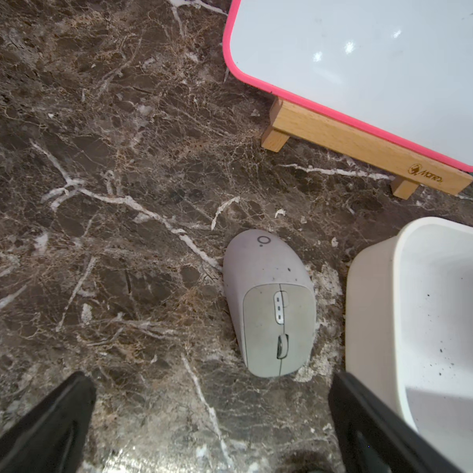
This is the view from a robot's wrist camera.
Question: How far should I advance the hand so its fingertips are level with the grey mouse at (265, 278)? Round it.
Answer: around 0.10 m

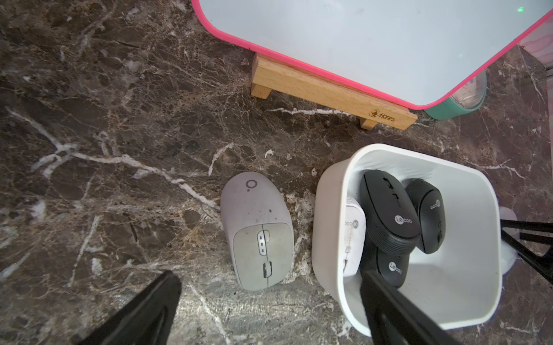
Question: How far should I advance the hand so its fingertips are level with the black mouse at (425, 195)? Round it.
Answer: around 0.15 m

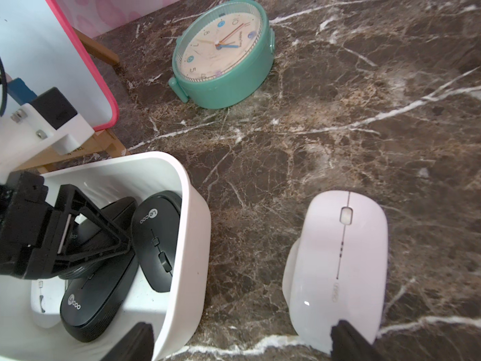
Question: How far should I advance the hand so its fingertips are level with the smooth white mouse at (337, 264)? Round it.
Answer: around 0.06 m

